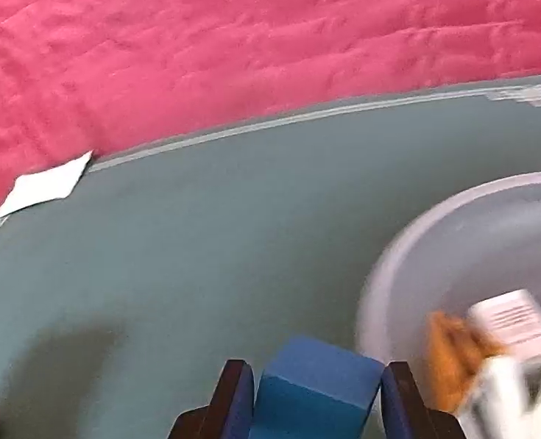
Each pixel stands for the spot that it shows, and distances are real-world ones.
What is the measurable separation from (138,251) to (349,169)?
7.51 inches

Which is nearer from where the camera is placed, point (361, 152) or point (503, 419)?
point (503, 419)

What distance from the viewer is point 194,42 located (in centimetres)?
53.3

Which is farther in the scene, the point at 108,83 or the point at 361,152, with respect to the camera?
the point at 108,83

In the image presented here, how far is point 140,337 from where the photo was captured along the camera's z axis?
0.903 ft

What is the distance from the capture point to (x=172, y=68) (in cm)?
55.1

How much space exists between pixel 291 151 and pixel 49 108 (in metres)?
0.39

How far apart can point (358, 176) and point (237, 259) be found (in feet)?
0.42

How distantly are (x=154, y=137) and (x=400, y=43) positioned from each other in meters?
0.34

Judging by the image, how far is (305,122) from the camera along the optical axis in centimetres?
50.7

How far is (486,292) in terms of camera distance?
222 millimetres

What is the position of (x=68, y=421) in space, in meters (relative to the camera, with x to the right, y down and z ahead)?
(-0.121, 0.114, 0.227)

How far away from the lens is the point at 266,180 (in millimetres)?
408

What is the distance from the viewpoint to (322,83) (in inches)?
21.13

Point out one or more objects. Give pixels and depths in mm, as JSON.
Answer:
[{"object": "green felt-like table mat", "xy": [196, 257], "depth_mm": 335}, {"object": "small blue cube-shaped block", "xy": [313, 426], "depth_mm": 109}]

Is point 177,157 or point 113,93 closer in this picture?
point 177,157

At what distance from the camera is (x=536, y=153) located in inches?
13.23

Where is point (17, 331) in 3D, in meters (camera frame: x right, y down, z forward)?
(-0.207, 0.085, 0.319)
